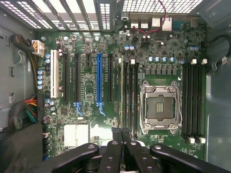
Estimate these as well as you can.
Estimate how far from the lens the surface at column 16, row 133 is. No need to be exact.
7 inches
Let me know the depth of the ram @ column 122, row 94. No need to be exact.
10 inches
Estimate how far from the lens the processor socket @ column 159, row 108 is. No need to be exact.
11 inches
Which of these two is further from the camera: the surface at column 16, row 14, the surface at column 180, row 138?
The surface at column 180, row 138
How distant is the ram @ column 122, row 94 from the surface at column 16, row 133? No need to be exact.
7 inches
